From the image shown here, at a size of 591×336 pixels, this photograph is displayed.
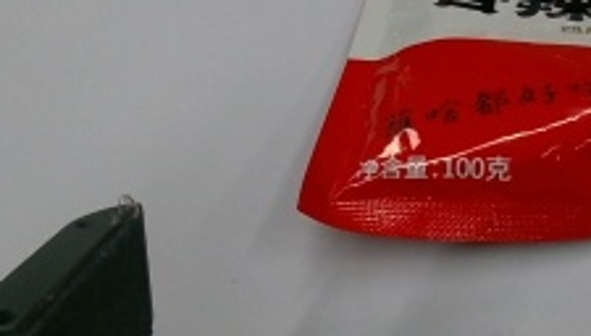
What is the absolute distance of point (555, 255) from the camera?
0.139m

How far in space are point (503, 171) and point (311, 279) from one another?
55mm

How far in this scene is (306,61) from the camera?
0.639 ft

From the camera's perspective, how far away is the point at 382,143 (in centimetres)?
14.6

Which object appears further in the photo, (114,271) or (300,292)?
(300,292)

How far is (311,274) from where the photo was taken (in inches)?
5.84

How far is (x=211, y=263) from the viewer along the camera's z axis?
15.5 centimetres

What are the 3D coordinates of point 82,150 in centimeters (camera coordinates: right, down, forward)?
(-6.9, -0.5, 18.9)

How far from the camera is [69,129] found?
0.196 m

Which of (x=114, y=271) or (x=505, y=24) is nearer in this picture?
(x=114, y=271)

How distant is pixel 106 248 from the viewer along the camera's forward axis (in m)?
0.082

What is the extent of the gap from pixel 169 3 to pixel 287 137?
87mm

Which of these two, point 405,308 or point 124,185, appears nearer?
point 405,308

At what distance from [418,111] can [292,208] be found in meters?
0.044

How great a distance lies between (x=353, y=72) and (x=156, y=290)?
0.086m

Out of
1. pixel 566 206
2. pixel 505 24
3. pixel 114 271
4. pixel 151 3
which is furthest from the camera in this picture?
pixel 151 3

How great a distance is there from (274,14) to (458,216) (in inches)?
4.39

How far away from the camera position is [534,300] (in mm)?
133

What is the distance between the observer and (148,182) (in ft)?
0.578

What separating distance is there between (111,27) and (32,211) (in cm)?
8.2

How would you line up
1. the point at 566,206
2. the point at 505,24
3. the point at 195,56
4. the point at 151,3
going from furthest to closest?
the point at 151,3
the point at 195,56
the point at 505,24
the point at 566,206

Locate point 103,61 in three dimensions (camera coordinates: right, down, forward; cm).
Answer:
(-7.0, -3.9, 21.3)

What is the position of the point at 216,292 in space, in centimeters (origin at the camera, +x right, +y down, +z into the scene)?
(-2.1, 3.3, 15.0)
